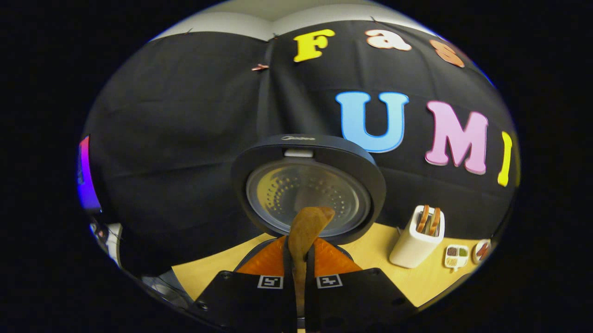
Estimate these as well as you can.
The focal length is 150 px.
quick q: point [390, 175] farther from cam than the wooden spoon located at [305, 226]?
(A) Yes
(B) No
A
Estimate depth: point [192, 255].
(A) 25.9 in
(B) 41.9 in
A
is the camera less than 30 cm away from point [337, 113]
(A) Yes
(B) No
B
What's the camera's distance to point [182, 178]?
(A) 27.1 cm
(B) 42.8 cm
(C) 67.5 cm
C
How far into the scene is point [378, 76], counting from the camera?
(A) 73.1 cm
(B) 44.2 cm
B
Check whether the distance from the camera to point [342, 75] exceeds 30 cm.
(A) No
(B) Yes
B
